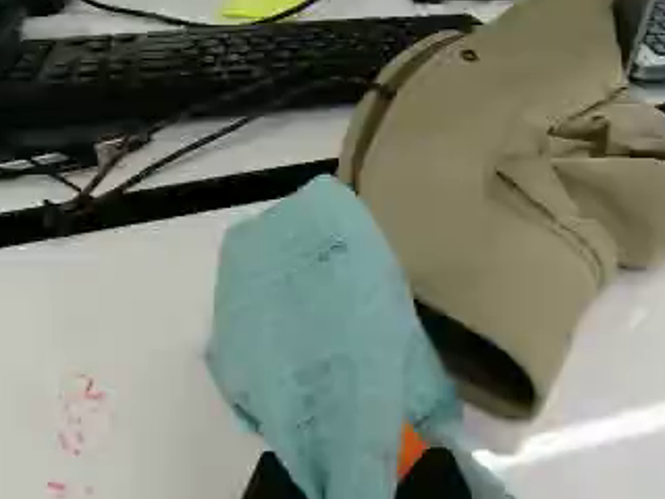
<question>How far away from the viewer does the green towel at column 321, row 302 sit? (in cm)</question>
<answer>It's about 13.6 cm away.</answer>
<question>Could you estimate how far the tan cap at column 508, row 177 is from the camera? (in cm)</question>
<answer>About 29.0 cm from the camera.</answer>
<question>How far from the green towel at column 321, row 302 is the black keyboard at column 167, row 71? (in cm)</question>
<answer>approx 29.8 cm</answer>
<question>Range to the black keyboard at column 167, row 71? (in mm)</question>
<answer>Somewhere near 378 mm.</answer>
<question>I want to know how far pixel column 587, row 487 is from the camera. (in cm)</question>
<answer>That's 18.2 cm.</answer>
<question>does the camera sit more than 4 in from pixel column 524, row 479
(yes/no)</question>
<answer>yes</answer>
